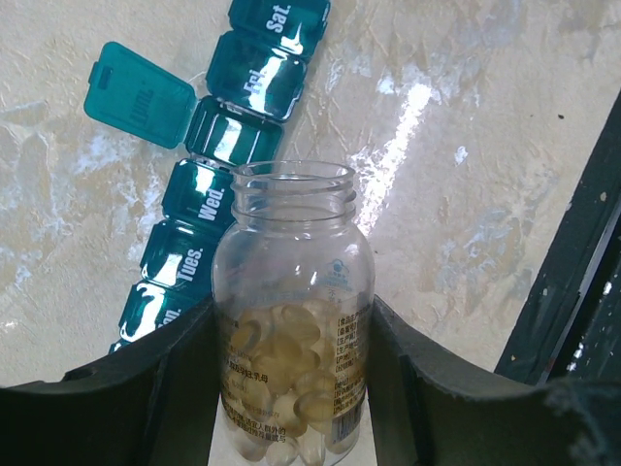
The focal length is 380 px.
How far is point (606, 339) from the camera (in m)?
0.219
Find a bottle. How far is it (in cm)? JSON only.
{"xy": [294, 296], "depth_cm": 10.4}
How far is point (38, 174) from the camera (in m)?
0.177
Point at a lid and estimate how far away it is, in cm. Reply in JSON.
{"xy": [134, 96], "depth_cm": 14.2}
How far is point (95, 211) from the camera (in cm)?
18.2
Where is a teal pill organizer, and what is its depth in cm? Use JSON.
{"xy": [292, 24], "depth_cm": 16.1}
